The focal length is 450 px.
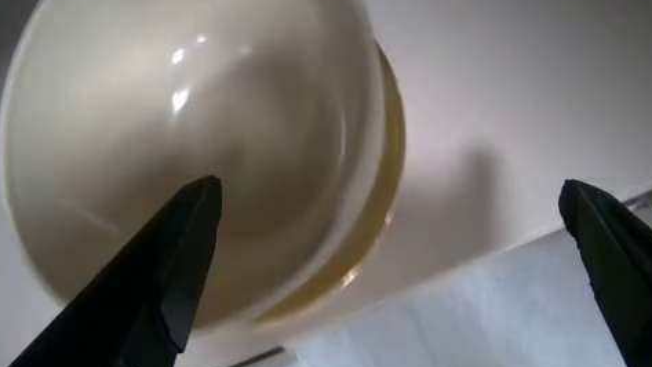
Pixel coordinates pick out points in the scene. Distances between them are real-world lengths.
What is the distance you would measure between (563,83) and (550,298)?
0.412m

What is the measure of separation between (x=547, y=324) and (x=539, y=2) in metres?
0.436

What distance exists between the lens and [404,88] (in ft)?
0.644

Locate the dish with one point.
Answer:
(388,135)

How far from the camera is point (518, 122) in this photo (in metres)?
0.175

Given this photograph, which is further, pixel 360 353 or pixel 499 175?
pixel 360 353

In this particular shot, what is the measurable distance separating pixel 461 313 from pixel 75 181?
47.5cm

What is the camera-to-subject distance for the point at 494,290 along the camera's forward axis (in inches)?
20.91

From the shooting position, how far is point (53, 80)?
0.172 metres

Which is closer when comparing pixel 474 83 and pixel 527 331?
pixel 474 83

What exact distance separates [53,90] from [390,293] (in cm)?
14.9

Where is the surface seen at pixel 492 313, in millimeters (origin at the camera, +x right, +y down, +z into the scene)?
(202, 157, 528)

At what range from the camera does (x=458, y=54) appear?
0.618 ft

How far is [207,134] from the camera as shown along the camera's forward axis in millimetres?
194

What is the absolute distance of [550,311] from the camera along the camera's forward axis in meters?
0.501

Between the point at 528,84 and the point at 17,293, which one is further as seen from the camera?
the point at 17,293

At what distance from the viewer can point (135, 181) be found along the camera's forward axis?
19.0 centimetres

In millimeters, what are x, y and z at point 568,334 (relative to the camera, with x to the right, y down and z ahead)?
(277, 172, 490)

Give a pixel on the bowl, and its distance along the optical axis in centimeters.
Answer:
(184,120), 19.5 centimeters
